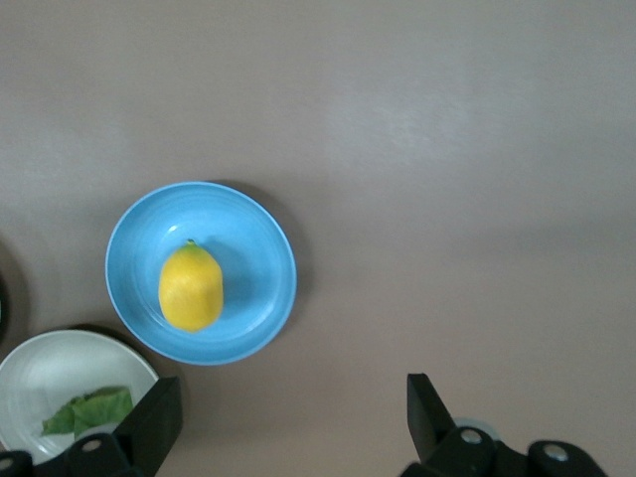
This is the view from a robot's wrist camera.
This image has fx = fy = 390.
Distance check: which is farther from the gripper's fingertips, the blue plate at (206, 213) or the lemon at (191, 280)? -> the blue plate
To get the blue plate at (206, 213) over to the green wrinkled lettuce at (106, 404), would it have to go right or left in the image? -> left
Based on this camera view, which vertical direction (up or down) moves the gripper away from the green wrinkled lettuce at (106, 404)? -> up
